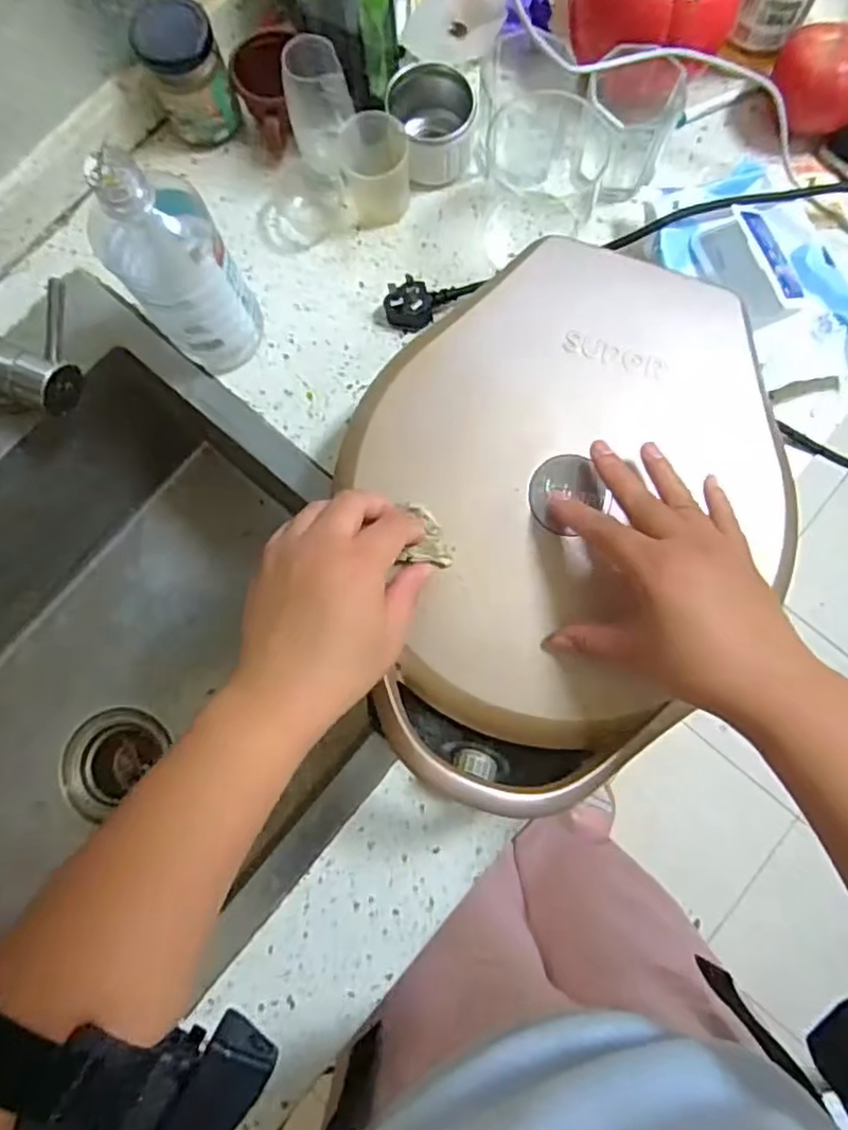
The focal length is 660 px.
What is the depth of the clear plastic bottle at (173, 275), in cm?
43.4
